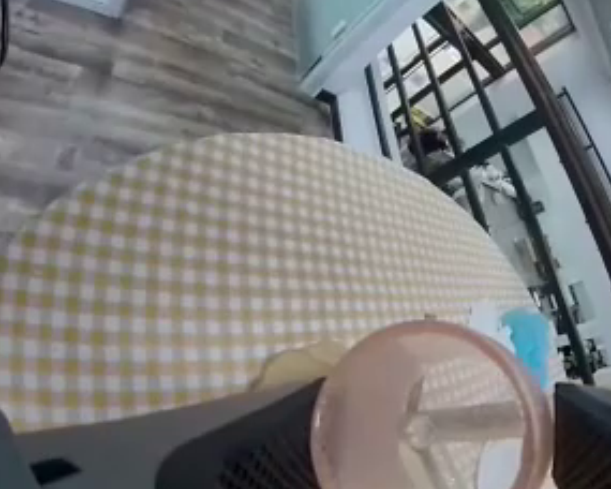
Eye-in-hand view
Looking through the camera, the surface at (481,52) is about 4744 mm away.
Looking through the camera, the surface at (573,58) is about 4250 mm away.
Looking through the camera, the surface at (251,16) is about 1638 mm away.
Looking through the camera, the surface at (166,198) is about 311 mm away.
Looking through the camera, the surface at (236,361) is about 288 mm away.
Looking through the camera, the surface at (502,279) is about 561 mm away.
